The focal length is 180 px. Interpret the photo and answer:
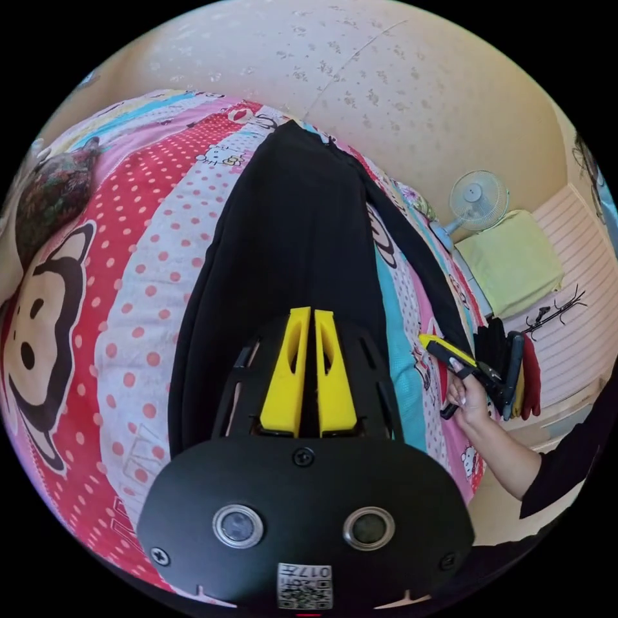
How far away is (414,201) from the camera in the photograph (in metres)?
1.089

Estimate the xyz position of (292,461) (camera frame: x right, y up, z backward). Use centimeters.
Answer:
(-0.5, -4.6, -4.4)

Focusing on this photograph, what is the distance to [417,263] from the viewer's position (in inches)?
17.85

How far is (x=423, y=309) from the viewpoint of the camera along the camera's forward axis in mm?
391

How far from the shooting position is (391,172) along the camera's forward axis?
1136mm

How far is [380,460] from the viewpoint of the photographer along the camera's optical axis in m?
0.042

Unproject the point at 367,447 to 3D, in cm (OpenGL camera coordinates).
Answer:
(1.9, -4.4, -4.7)

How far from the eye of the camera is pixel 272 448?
4.7 centimetres

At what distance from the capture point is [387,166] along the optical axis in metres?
1.088

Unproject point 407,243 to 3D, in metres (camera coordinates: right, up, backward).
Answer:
(0.279, 0.187, -0.455)

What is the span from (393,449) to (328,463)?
0.071ft

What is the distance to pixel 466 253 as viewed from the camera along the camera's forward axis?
1.727m

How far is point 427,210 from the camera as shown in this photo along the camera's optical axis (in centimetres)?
116.2
